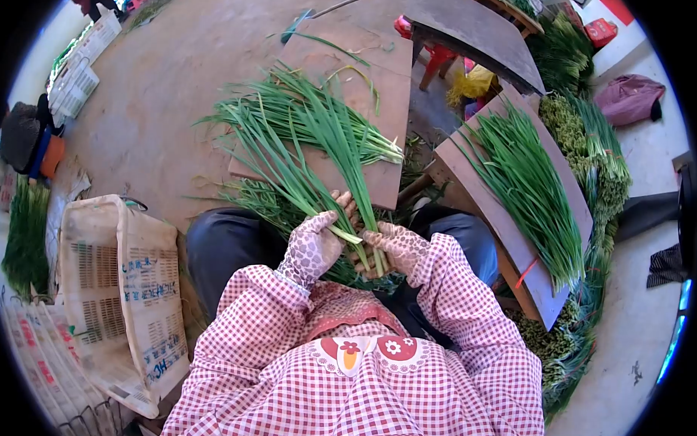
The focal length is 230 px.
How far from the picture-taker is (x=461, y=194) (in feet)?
1.505

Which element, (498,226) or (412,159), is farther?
(412,159)

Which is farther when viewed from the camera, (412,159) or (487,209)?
(412,159)

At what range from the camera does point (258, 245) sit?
377 millimetres

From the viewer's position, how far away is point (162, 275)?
570 millimetres

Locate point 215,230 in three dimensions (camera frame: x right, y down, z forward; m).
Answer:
(-0.204, 0.019, 0.316)

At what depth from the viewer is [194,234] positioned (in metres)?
0.304

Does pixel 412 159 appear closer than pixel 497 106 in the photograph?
No

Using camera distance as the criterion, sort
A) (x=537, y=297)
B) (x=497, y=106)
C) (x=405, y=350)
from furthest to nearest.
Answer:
(x=497, y=106) > (x=537, y=297) > (x=405, y=350)

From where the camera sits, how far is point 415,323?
0.365m

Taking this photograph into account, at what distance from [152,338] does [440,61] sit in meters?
1.387

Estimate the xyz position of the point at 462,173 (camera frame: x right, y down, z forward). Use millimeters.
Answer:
(234, -91, 432)

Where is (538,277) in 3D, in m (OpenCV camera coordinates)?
(0.467, 0.143, 0.416)

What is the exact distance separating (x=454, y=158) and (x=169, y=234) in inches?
35.38

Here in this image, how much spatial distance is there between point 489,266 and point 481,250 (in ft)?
0.148

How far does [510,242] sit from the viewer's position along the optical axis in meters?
0.416

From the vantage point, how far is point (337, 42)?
0.509 m

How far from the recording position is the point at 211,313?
0.988 feet

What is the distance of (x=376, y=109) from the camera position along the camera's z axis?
0.480m

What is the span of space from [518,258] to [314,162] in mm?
498

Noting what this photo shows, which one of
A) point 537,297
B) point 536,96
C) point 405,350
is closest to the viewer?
point 405,350

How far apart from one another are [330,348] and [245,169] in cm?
35.2

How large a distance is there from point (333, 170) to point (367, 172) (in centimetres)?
6.7
